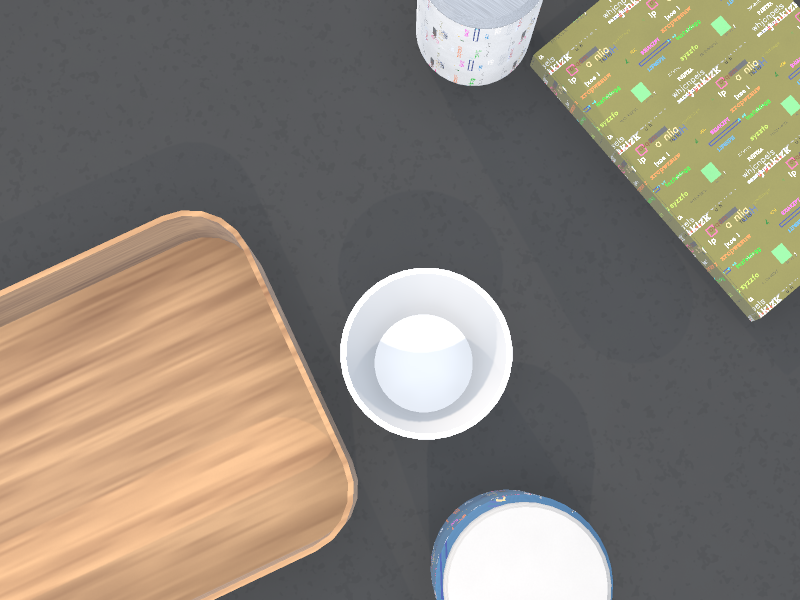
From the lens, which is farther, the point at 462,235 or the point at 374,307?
the point at 462,235

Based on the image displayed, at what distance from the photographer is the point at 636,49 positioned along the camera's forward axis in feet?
2.711

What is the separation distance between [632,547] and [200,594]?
24.2 cm

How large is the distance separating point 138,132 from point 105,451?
7.20 inches

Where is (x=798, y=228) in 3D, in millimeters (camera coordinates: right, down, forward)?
(221, -40, 816)

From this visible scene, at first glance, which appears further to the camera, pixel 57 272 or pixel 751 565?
pixel 751 565

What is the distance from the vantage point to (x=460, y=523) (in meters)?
0.710

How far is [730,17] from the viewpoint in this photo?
828mm

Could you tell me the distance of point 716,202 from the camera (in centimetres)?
81.7

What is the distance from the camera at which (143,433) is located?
2.701ft

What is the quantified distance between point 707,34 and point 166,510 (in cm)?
40.4

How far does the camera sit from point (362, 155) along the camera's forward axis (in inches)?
33.21

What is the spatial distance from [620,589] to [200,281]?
29.2 cm

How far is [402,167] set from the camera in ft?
2.765

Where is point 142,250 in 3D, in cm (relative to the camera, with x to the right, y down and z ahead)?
(-14.1, -2.7, 80.5)

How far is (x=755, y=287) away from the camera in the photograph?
0.812m
